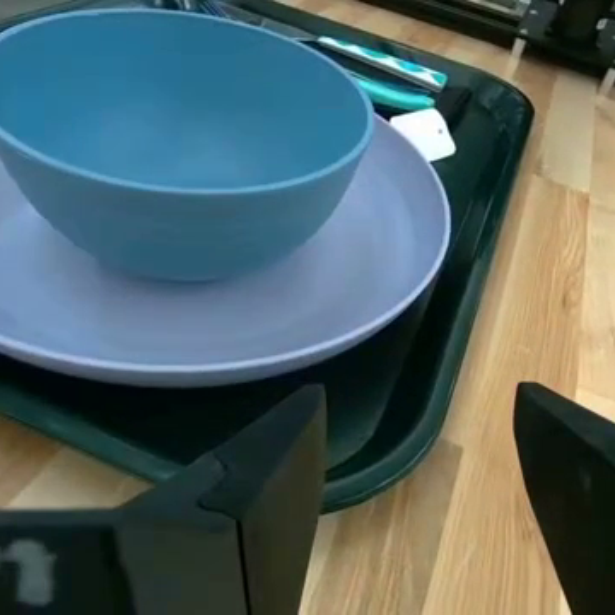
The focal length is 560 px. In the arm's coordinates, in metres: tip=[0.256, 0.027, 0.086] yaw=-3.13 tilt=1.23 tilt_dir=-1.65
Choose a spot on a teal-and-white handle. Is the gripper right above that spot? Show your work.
Teal-and-white handle: at (404, 69)
Where the gripper would land: (340, 605)
Gap right in the image ~ 0.026 m
Gap up in the image ~ 0.413 m
Image right, in the arm's axes = (cos(yaw), sin(yaw)) = (cos(-3.13), sin(-3.13)) = (-1.000, -0.012)
Image up, in the arm's axes = (-sin(yaw), cos(yaw)) = (0.012, -1.000)
Move = gap right * image right + gap up * image up = 0.026 * (-1.000, -0.012) + 0.413 * (0.012, -1.000) = (-0.021, -0.413) m
Goal = tip + move = (0.256, 0.027) + (-0.021, -0.413) = (0.235, -0.386) m
Length of the move = sqrt((-0.021)**2 + (-0.413)**2) = 0.414 m
Lined up (within 0.02 m)? 0.414 >= 0.02, so no
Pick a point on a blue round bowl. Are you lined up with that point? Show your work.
Blue round bowl: at (176, 125)
Where the gripper would land: (340, 605)
Gap right in the image ~ -0.106 m
Gap up in the image ~ 0.211 m
Image right, in the arm's axes = (cos(yaw), sin(yaw)) = (cos(-3.13), sin(-3.13)) = (-1.000, -0.012)
Image up, in the arm's axes = (-sin(yaw), cos(yaw)) = (0.012, -1.000)
Move = gap right * image right + gap up * image up = -0.106 * (-1.000, -0.012) + 0.211 * (0.012, -1.000) = (0.109, -0.210) m
Goal = tip + move = (0.256, 0.027) + (0.109, -0.210) = (0.365, -0.183) m
Length of the move = sqrt(0.109**2 + (-0.210)**2) = 0.237 m
Lined up (within 0.02 m)? 0.237 >= 0.02, so no
